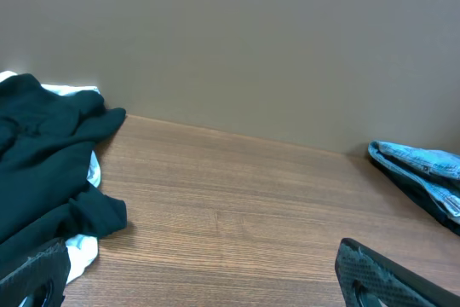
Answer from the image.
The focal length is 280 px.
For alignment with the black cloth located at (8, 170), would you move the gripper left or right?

left

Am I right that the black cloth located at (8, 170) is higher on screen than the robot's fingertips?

yes

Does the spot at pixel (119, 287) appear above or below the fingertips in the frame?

below

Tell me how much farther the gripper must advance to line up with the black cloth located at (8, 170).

about 19.2 cm

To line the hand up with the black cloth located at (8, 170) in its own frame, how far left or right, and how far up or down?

21.7 cm to the left, 7.8 cm down

